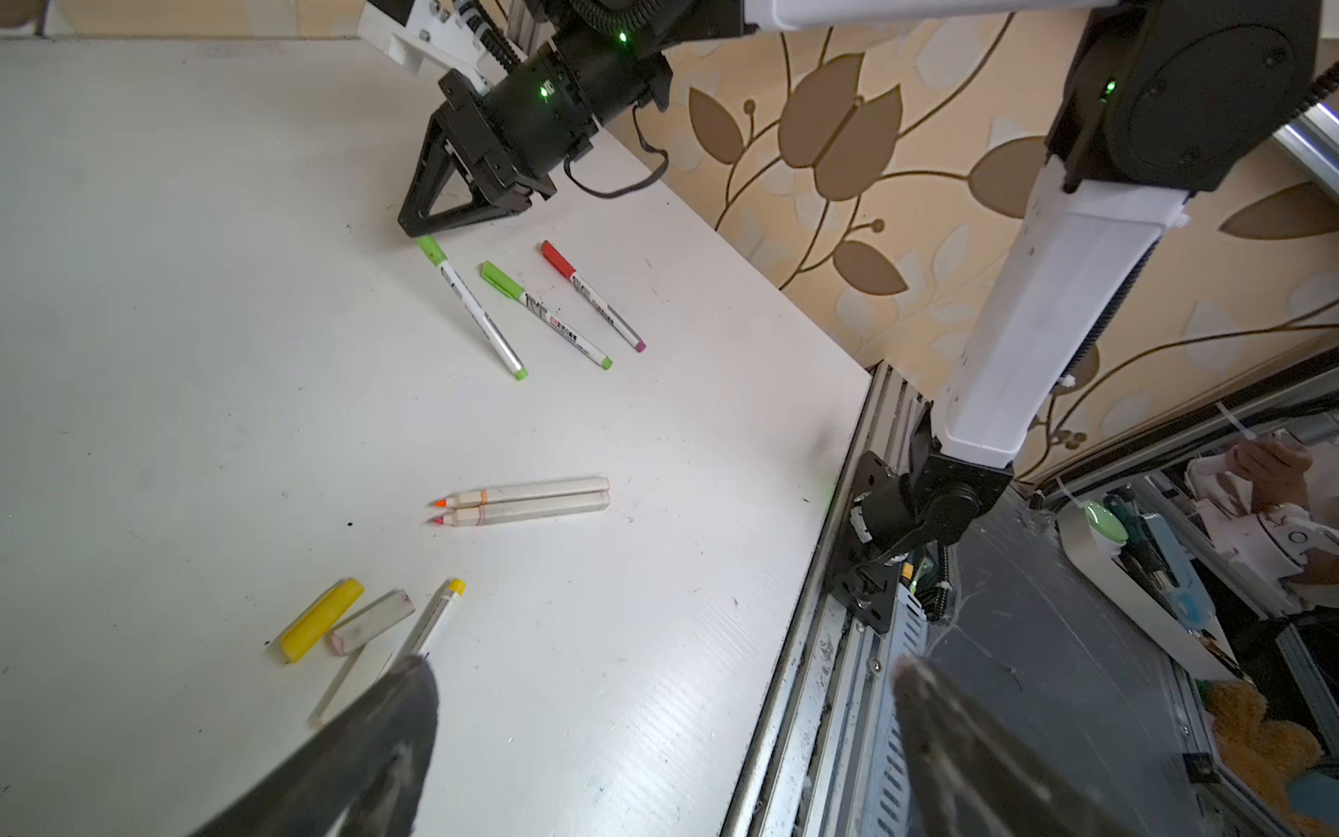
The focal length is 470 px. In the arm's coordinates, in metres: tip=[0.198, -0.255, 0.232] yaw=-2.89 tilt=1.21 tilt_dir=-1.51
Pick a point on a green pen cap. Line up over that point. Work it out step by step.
Green pen cap: at (499, 280)
Going straight down, the gripper lands at: (478, 784)
Gap right in the image ≈ -0.069 m, ignoring height (the point only appears right of the landing spot because of the viewpoint)
Gap up in the image ≈ 0.339 m
Image right, in the arm's axes = (cos(yaw), sin(yaw)) = (cos(-2.89), sin(-2.89)) = (-0.969, -0.249)
Image up, in the arm's axes = (-sin(yaw), cos(yaw)) = (0.249, -0.969)
Move = gap right * image right + gap up * image up = -0.069 * (-0.969, -0.249) + 0.339 * (0.249, -0.969) = (0.151, -0.311) m
New position = tip + move = (0.198, -0.255) + (0.151, -0.311) = (0.349, -0.566) m
Distance to move = sqrt(0.151^2 + (-0.311)^2) = 0.346 m
Lined up before moving (within 0.02 m)? 0.346 >= 0.02, so no
